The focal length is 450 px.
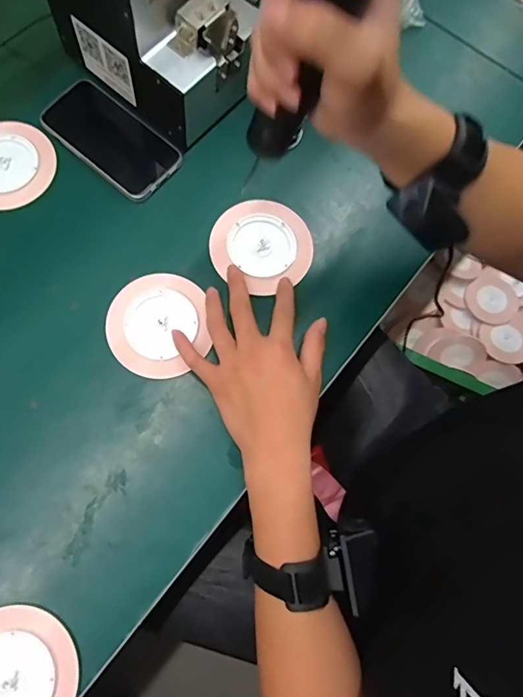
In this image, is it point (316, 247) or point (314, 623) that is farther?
point (316, 247)

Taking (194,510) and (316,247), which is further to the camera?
(316,247)

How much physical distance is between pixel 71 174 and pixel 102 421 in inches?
10.06

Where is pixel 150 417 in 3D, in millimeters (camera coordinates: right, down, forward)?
(-103, 63, 404)

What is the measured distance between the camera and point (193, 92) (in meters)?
0.43

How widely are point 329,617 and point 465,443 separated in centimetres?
17.6

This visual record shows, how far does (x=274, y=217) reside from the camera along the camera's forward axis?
18.05 inches

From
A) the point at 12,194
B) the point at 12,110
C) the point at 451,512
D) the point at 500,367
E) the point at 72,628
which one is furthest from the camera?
the point at 500,367

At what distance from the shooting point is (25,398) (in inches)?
15.59

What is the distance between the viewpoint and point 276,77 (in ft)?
0.87

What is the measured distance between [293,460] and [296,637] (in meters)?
0.14

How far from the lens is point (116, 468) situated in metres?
0.39

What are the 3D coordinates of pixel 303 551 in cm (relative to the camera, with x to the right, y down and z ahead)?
(3.0, 15.5, 35.1)

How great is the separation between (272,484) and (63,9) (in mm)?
479

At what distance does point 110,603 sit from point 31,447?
14.7 cm

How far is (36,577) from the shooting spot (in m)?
0.36

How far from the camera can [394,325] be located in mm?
934

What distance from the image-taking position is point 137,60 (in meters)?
0.40

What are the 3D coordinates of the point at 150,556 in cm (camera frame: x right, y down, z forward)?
(-9.5, 17.5, 37.4)

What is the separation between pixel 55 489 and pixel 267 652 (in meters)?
0.22

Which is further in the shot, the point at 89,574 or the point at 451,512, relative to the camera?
the point at 89,574

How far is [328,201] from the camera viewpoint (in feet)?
1.56

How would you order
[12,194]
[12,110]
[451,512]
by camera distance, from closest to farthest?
[451,512]
[12,194]
[12,110]
